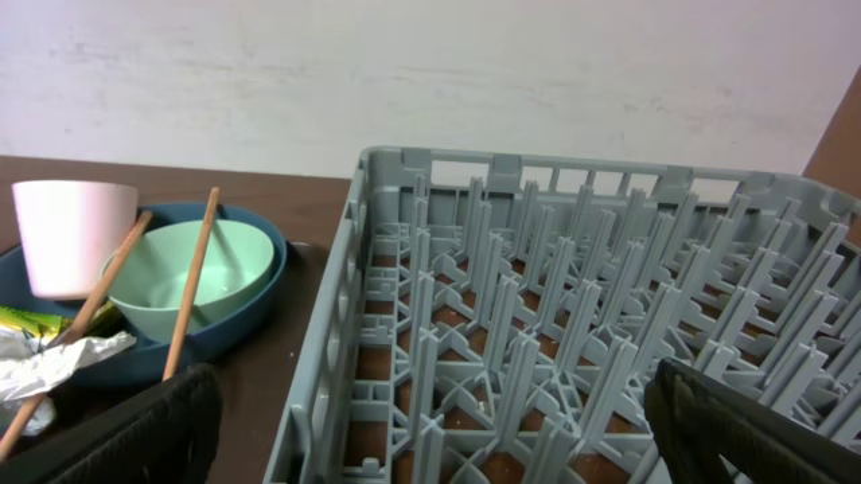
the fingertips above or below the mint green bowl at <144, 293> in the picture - Below.
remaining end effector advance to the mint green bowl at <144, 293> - 9 in.
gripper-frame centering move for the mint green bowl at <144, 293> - 9 in to the left and 4 in down.
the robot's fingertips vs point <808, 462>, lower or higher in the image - Higher.
